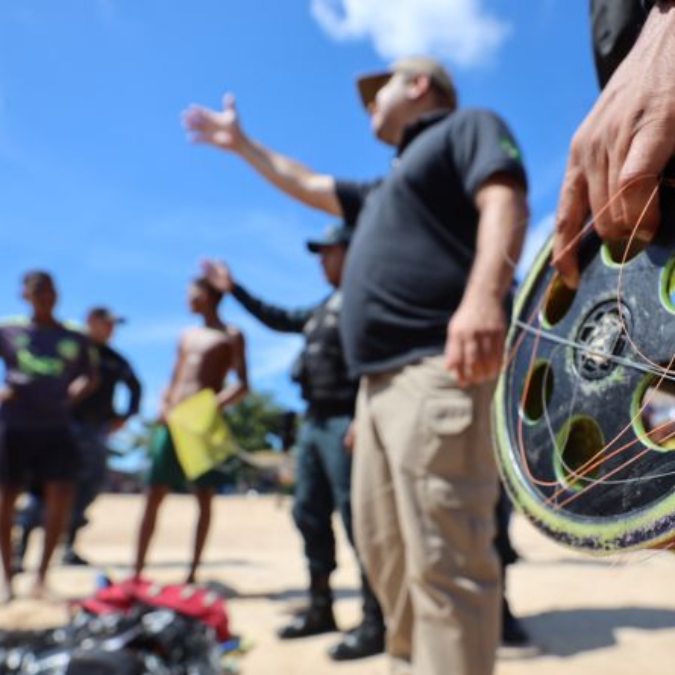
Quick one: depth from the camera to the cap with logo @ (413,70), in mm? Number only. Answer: 1989
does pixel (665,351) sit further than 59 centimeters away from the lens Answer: Yes
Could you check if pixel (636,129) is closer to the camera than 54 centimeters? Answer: No
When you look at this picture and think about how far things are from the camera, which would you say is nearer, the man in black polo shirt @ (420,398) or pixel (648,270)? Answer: pixel (648,270)
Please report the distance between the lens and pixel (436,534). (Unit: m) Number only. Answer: 1.505
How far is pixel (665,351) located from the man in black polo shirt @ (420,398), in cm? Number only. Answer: 78.8
